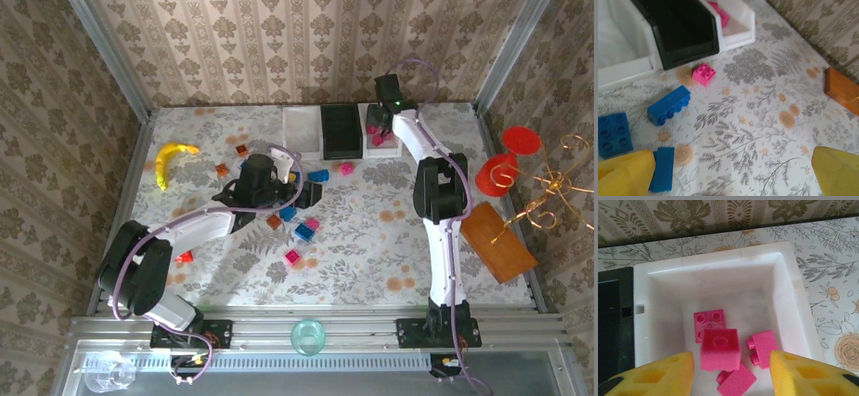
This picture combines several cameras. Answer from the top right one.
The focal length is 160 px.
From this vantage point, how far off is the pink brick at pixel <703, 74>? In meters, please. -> Looks like 0.289 m.
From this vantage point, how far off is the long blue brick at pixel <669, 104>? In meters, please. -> Looks like 0.221 m.
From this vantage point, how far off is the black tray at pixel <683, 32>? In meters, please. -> Looks like 0.350 m.
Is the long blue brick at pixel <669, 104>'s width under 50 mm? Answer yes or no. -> yes
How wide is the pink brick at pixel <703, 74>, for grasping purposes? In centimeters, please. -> 3.3 cm
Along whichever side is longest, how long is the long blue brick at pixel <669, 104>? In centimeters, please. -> around 6.8 cm
